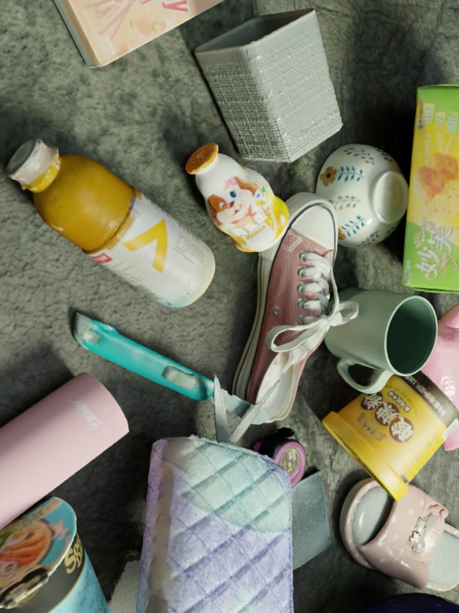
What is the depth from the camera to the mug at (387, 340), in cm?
83.9
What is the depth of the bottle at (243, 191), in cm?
72.6
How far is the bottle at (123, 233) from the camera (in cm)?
64.7
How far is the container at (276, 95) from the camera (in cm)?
72.4
